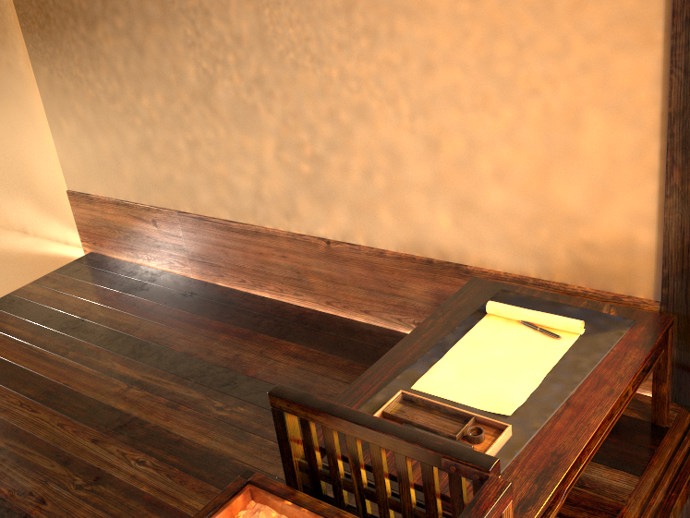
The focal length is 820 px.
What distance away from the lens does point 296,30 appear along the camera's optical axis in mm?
2682

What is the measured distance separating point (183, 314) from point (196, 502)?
1149 millimetres

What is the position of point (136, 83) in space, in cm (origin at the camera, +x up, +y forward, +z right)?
(71, 329, -85)

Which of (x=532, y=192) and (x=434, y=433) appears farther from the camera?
(x=532, y=192)

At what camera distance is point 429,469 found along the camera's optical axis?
1618mm

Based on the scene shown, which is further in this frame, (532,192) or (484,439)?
(532,192)

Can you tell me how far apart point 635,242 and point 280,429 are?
44.4 inches

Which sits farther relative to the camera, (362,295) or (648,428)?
(362,295)

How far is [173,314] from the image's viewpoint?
3.30 metres

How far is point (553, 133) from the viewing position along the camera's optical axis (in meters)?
2.29

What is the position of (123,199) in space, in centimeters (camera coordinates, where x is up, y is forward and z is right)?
(27, 369, -101)

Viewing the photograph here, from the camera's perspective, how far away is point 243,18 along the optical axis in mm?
2798

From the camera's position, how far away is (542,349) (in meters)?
2.12

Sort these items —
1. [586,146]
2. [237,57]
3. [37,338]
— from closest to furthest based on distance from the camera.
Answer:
[586,146]
[237,57]
[37,338]

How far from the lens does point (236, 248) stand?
131 inches

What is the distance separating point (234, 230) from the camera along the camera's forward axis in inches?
130

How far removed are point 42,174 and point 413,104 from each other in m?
2.38

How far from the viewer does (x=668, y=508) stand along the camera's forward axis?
6.68ft

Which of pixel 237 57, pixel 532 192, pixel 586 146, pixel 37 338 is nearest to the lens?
pixel 586 146

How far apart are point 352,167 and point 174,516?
1260 millimetres

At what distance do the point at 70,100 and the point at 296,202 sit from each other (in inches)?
51.3

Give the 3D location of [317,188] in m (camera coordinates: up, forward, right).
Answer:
(0.25, 2.93, -0.10)

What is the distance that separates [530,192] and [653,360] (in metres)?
0.59
